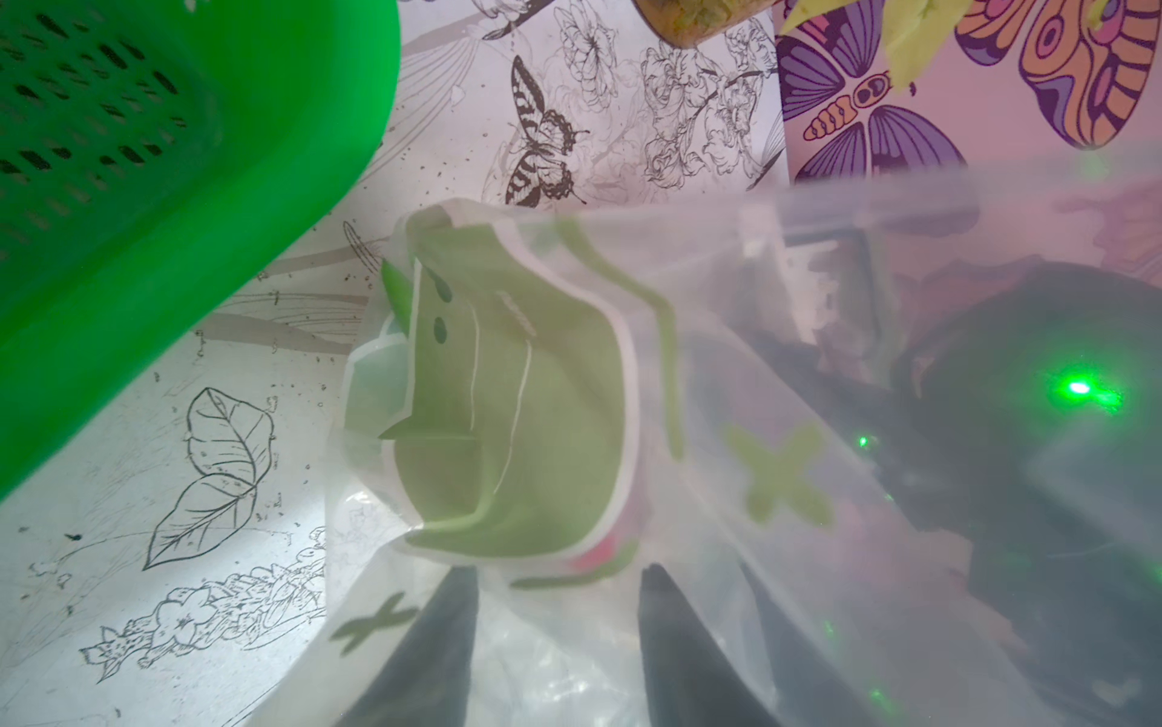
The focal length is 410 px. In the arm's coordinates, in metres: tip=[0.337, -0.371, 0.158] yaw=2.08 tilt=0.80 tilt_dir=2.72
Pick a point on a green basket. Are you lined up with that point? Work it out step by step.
Green basket: at (195, 125)
Spot straight below the gripper: (378, 457)
Offset right in the image ~ -0.067 m
Offset up in the image ~ 0.132 m
Image right, in the arm's axes = (cos(yaw), sin(yaw)) = (cos(2.08), sin(2.08)) = (-0.487, 0.873)
Image up, in the arm's axes = (-sin(yaw), cos(yaw)) = (-0.873, -0.487)
Move = offset right * image right + offset up * image up = -0.067 * (-0.487, 0.873) + 0.132 * (-0.873, -0.487) = (-0.083, -0.123) m
Goal = tip + move = (0.337, -0.371) + (-0.083, -0.123) = (0.254, -0.494) m
Length of the move = sqrt((-0.083)**2 + (-0.123)**2) = 0.148 m
Lined up (within 0.02 m)? 0.148 >= 0.02, so no
